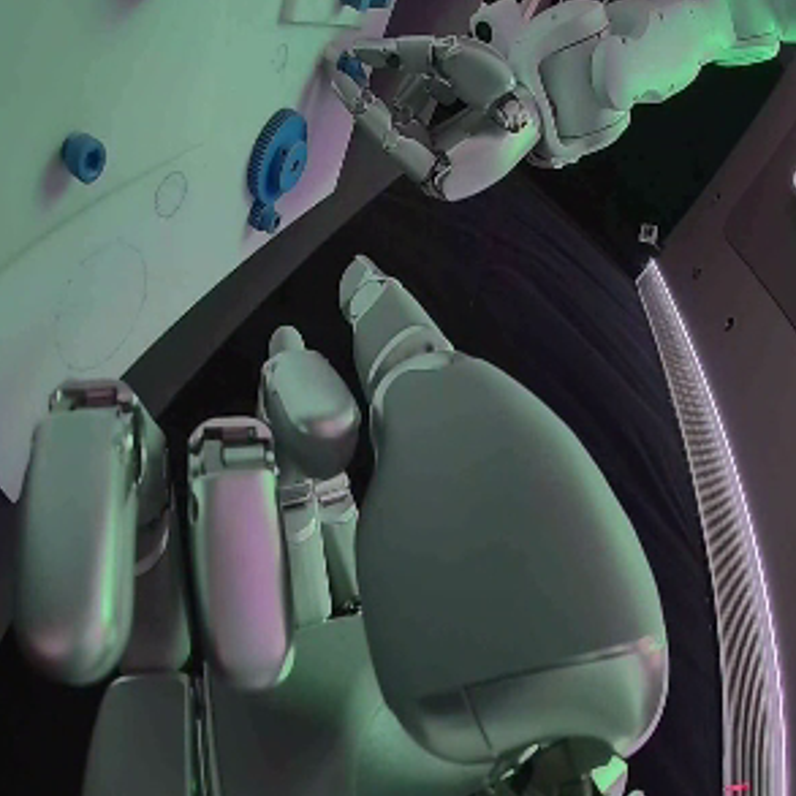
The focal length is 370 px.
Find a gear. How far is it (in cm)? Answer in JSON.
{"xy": [275, 161], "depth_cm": 23.5}
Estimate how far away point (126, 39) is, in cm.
9.4
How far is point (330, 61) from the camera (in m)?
0.233
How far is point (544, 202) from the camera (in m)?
2.358
